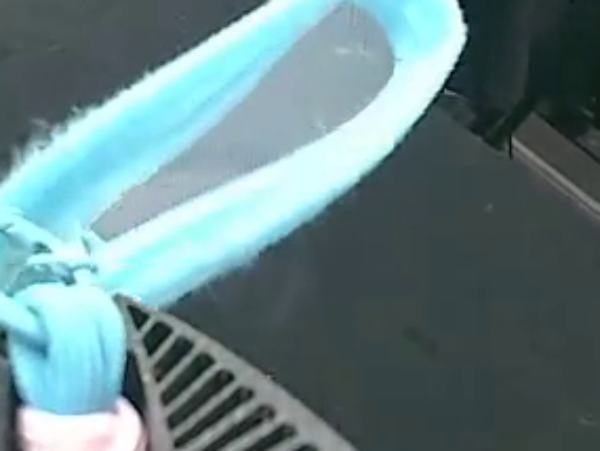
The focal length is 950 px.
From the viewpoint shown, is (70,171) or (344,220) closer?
(70,171)

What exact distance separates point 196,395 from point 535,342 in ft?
1.124

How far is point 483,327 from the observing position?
1.396 feet

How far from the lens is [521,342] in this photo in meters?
0.429

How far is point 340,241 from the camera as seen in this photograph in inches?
16.67

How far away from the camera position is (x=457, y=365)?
0.409m

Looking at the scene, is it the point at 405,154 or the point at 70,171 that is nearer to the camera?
the point at 70,171

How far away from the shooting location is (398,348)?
0.402 metres

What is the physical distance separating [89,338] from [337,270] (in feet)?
0.996

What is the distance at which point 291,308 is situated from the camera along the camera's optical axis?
39.4 cm

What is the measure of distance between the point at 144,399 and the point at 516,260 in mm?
365

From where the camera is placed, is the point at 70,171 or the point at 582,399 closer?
the point at 70,171

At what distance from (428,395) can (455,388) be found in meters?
0.013

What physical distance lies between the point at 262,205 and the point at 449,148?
347 millimetres

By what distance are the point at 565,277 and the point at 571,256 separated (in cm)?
1.4

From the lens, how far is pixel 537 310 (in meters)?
0.443

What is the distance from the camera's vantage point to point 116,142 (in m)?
0.138

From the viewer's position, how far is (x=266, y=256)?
1.326 ft

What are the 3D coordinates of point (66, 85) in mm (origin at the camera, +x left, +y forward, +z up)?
(104, 416, 63)

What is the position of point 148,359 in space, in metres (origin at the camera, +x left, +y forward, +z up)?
(0.018, 0.114, -0.016)

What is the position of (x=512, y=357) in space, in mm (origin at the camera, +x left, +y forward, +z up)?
(-86, 422, -54)
